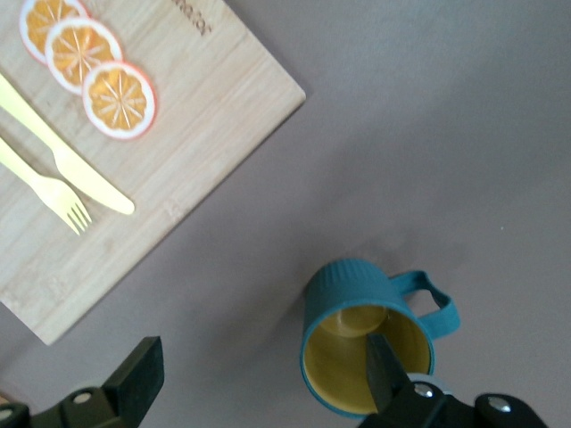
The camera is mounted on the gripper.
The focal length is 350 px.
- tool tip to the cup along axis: 5 centimeters
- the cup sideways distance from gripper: 5 centimeters right
